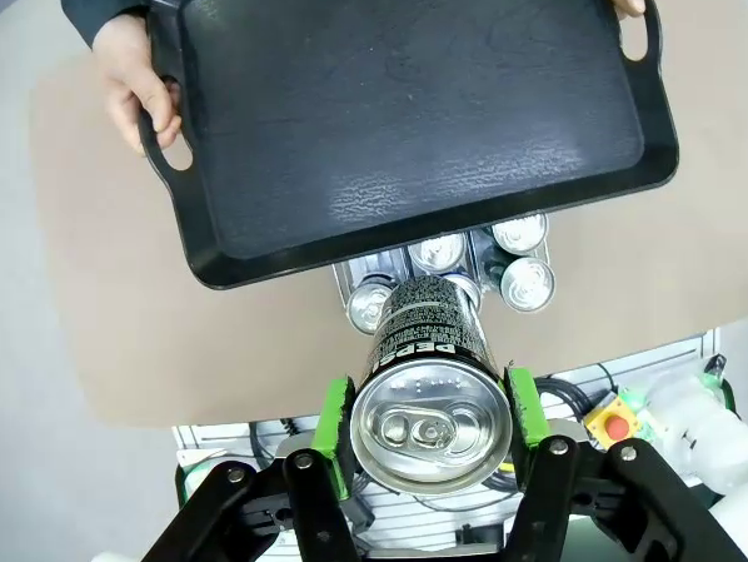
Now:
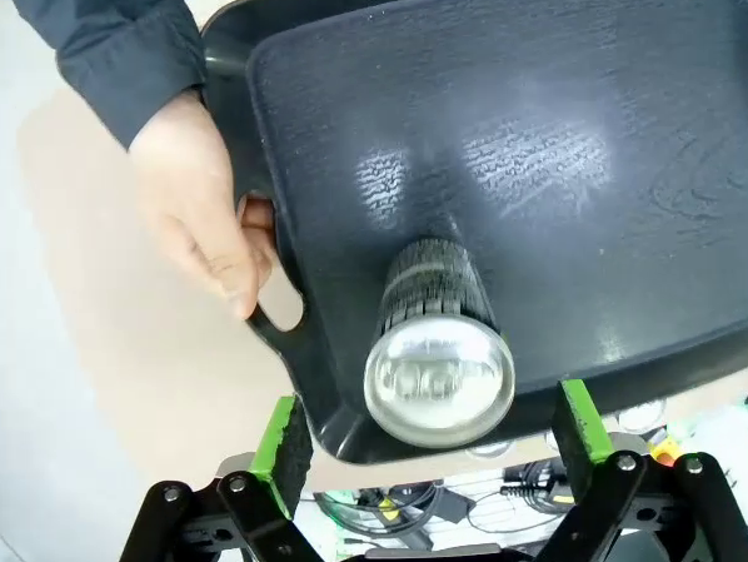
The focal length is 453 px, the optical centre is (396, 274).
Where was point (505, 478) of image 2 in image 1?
hidden
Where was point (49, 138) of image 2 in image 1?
[55, 93]
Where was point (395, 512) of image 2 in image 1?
hidden
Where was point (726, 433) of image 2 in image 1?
[684, 398]
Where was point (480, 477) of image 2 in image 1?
hidden
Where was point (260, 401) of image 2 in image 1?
[198, 317]
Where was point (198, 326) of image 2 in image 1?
[151, 244]
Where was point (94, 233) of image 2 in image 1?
[80, 168]
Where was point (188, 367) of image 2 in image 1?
[140, 285]
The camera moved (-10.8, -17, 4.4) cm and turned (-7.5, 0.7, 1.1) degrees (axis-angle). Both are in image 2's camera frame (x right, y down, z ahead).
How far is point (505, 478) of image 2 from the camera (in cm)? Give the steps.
Same point in image 1: hidden, so can't triangulate
Depth ≈ 72.7 cm
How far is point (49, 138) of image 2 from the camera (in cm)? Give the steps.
Same point in image 1: (55, 93)
Lens distortion: too large to triangulate
Depth ≈ 43.9 cm
